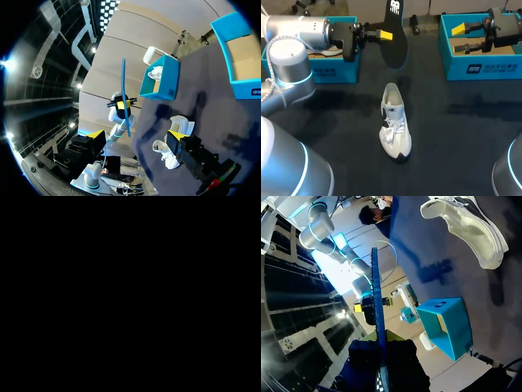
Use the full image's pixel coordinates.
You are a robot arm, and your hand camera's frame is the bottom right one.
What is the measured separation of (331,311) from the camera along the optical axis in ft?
16.460

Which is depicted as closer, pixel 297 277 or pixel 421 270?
pixel 421 270

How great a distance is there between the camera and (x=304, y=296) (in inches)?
138.36

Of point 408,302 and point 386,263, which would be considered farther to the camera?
point 386,263

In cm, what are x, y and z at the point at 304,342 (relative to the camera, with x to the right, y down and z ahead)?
(-338.9, 199.8, 255.1)

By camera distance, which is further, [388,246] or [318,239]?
[388,246]

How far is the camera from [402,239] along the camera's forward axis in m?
0.660

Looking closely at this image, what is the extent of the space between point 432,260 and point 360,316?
2.210 m

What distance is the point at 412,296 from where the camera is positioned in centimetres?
202.3

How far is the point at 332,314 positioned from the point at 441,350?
5850mm

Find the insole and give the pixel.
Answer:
(377, 308)

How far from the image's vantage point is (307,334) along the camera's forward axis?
288.8cm

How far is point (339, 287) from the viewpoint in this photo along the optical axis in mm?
1765

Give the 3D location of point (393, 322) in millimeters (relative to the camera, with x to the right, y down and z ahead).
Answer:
(48, 731, 2492)

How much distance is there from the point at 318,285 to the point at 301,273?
1319 mm

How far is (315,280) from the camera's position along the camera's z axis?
457.3 centimetres

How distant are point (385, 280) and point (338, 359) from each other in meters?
4.628

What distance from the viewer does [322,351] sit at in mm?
3229
